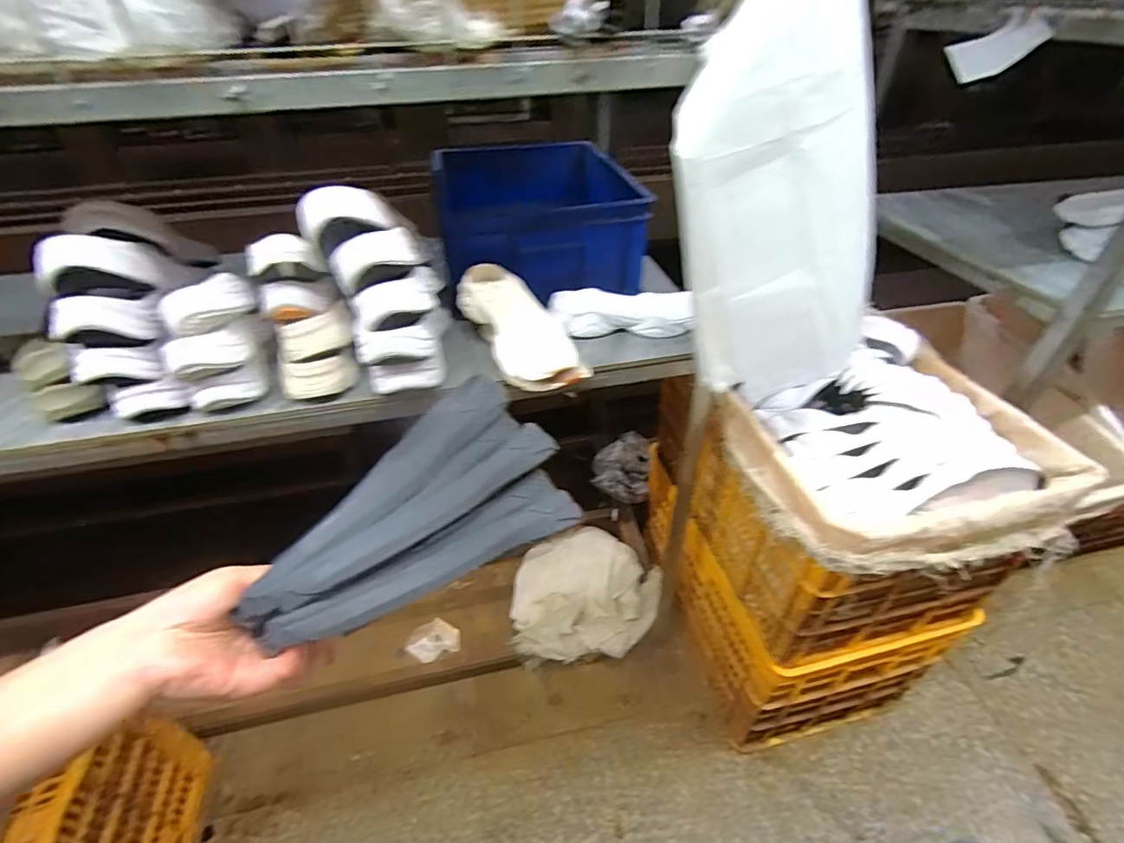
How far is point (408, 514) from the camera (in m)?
0.363
